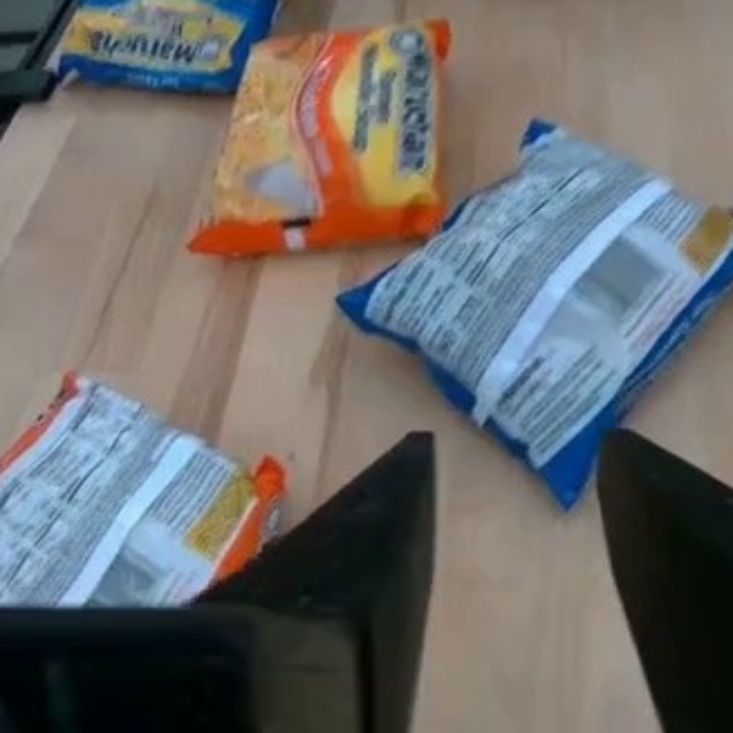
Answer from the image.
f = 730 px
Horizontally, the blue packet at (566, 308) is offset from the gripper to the right.
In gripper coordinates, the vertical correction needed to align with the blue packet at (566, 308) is 0.023 meters down.
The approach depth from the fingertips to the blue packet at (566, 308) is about 0.139 meters.
